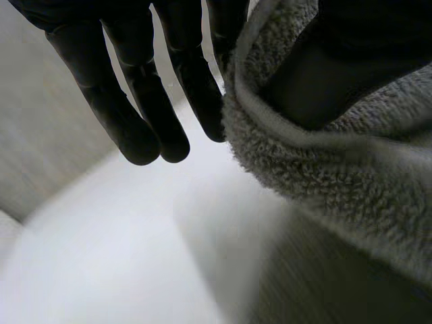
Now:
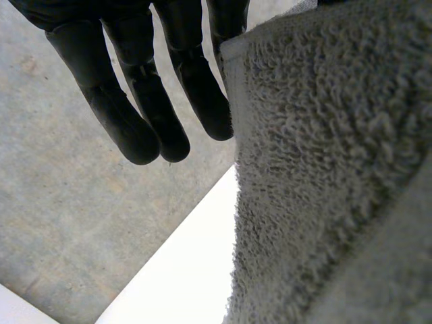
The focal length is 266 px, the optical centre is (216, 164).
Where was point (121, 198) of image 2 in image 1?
[65, 120]
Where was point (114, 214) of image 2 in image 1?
[57, 132]
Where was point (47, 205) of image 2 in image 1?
out of view
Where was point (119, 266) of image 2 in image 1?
[58, 175]
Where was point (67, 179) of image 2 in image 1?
[13, 93]
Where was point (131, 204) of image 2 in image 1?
[74, 127]
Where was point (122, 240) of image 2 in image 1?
[62, 155]
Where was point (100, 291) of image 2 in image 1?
[38, 192]
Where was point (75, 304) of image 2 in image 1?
[16, 198]
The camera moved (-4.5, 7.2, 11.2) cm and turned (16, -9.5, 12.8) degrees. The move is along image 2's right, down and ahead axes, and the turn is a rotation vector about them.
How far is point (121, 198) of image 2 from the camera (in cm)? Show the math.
Same point in image 1: (65, 120)
Lens distortion: small
Corrected for the turn = (65, 120) rotated by (-16, 9.5, -12.8) degrees = (120, 222)
Parallax in y = 222 - 198 = 24 px
Pixels from centre = 222 - 164 = 58 px
Depth = (focal length · move down - pixels from centre · move ahead) / parallax = (266 · 7.2 - 58 · 11.2) / 24 = (1915.2 - 649.6) / 24 = 1265.6 / 24 = 52.7 cm
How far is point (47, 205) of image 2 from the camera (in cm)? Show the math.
Same point in image 1: out of view, so can't triangulate
Depth by eye ≈ 49.1 cm
